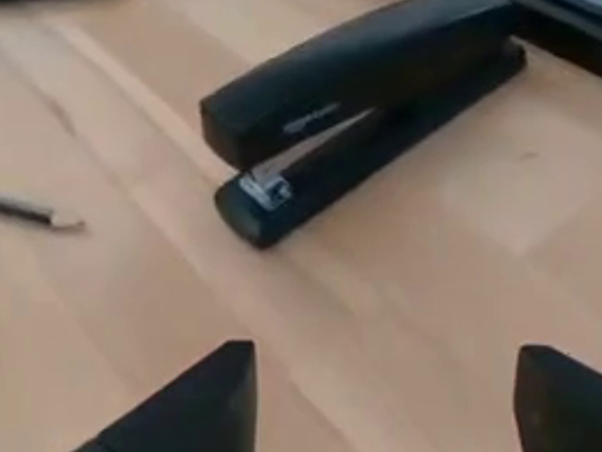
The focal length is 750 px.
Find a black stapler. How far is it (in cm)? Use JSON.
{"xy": [313, 121], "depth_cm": 28.1}
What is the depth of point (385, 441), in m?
0.238
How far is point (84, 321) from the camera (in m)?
0.296
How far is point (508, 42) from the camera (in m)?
0.338
